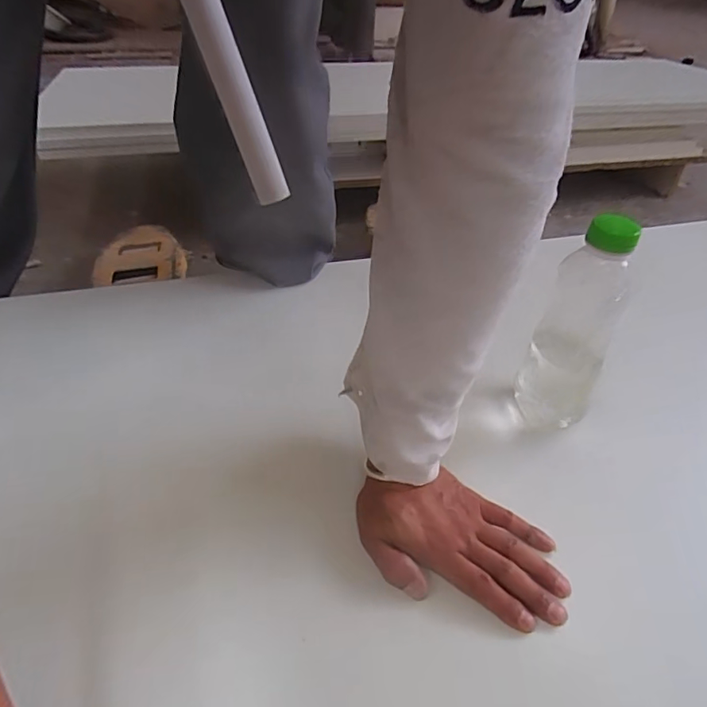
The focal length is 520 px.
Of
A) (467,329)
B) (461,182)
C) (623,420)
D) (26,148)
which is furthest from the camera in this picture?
(623,420)

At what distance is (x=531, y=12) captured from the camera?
23.8cm

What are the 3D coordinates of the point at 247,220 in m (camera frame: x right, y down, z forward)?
(-0.138, -0.173, 0.672)

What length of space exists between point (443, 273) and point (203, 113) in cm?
45.1

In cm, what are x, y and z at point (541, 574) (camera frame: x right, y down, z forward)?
(14.8, 17.4, 40.7)

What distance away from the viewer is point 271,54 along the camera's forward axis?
0.52 metres

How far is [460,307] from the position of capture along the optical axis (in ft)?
1.11

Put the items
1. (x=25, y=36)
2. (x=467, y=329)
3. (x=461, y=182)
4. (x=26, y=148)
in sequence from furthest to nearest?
(x=26, y=148) → (x=25, y=36) → (x=467, y=329) → (x=461, y=182)

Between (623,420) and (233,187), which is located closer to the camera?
(233,187)

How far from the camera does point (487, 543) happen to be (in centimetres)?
41.4

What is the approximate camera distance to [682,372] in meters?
1.06

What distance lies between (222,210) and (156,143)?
1.130ft

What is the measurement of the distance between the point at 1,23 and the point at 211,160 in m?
0.23

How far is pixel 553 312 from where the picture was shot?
0.51 meters

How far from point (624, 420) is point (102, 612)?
1086 mm

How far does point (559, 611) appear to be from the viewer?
0.39 m

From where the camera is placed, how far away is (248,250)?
68.9cm

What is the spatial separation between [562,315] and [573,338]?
0.086 ft

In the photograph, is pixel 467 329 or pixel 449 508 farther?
pixel 449 508

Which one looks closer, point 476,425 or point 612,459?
point 476,425

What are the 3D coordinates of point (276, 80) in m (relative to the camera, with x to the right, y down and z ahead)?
(-0.079, -0.281, 0.532)

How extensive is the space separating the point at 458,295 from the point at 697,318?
94.4cm

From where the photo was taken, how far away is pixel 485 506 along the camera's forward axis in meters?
0.45
